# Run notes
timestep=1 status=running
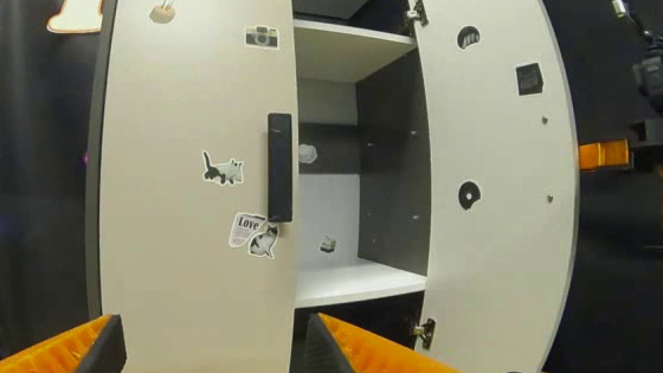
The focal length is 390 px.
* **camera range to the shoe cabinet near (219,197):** 44.4 centimetres
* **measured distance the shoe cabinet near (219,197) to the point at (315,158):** 36.2 centimetres
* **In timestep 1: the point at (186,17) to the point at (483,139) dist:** 43.1 centimetres
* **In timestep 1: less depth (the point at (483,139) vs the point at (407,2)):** the point at (483,139)
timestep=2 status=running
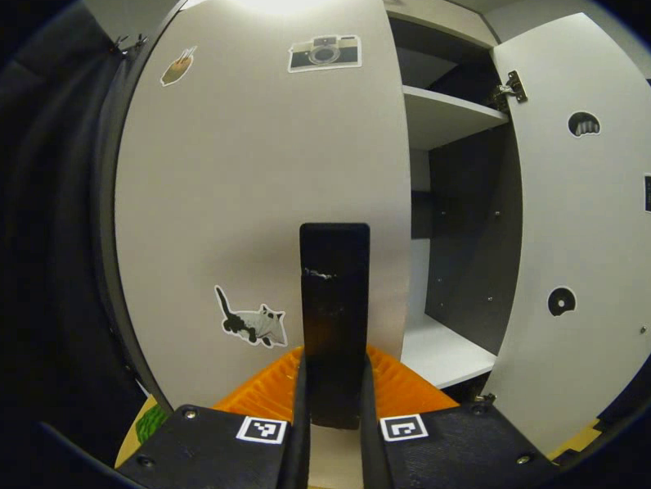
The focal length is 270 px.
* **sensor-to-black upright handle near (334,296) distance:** 11.9 centimetres
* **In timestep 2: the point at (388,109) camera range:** 14.3 centimetres
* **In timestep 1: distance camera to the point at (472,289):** 48.2 centimetres
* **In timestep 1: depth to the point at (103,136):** 38.0 centimetres
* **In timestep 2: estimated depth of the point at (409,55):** 31.9 centimetres
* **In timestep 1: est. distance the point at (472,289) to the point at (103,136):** 52.6 centimetres
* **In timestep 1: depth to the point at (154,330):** 41.7 centimetres
